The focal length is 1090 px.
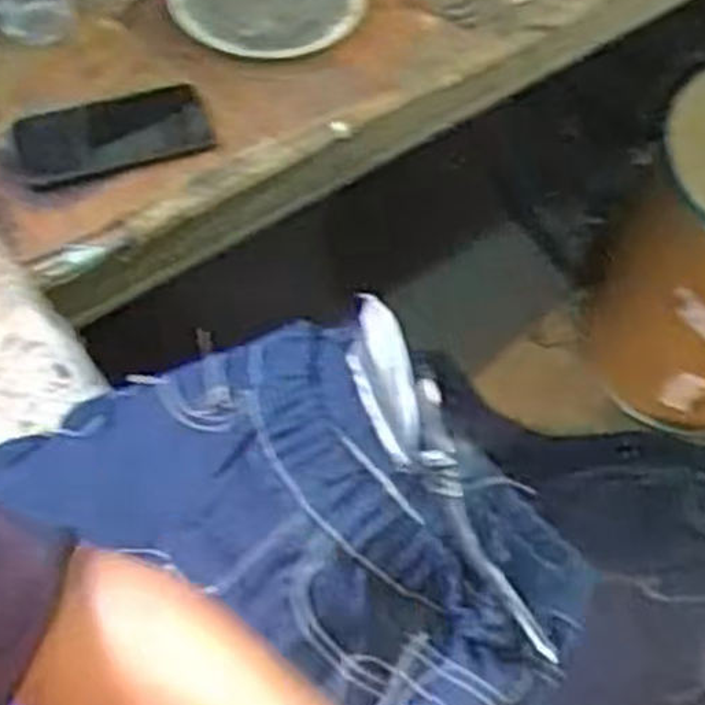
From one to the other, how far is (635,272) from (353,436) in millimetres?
1117

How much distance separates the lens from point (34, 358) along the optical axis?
791 millimetres

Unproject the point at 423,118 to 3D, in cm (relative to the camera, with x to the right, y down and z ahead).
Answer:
(6.7, -22.2, 104.8)

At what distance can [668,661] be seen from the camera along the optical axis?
4.676 ft

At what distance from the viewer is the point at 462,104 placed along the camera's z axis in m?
1.061

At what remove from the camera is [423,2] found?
104.5 centimetres

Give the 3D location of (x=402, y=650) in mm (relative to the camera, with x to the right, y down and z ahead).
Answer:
(29, 174, 632)

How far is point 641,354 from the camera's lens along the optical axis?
1.657 meters

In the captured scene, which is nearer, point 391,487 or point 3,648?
point 3,648

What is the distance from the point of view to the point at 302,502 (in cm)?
63.7

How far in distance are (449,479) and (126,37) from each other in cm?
58.1

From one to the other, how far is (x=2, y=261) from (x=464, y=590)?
443 mm

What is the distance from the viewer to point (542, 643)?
616 millimetres

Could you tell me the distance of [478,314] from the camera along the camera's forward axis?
74.33 inches

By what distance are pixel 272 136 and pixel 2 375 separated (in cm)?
30.6

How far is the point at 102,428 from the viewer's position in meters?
0.724

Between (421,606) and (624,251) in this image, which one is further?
(624,251)

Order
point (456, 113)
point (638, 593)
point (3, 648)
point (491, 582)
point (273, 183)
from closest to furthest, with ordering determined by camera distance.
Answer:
1. point (3, 648)
2. point (491, 582)
3. point (273, 183)
4. point (456, 113)
5. point (638, 593)

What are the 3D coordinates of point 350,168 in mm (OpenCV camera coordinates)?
(-2, -170, 1015)

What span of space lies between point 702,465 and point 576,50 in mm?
751

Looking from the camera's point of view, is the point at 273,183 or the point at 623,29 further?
the point at 623,29

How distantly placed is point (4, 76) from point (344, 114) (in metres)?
0.294

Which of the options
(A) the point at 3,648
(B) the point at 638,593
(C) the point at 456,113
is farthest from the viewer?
(B) the point at 638,593
